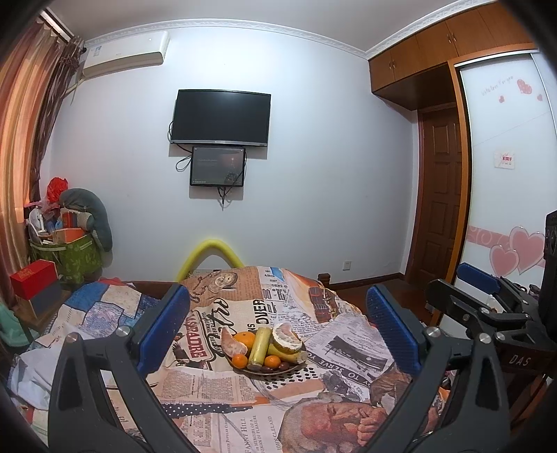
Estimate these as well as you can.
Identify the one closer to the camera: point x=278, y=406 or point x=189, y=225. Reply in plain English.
Point x=278, y=406 and point x=189, y=225 differ in depth, and the closer of them is point x=278, y=406.
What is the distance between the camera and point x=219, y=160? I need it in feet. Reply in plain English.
Seen from the camera, point x=219, y=160 lies at a depth of 4.8 feet.
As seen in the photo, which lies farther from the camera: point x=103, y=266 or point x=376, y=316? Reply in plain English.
Comparing point x=376, y=316 and point x=103, y=266, the more distant object is point x=103, y=266.
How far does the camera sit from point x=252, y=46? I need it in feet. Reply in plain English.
The estimated depth of point x=252, y=46 from the camera is 4.6 feet.
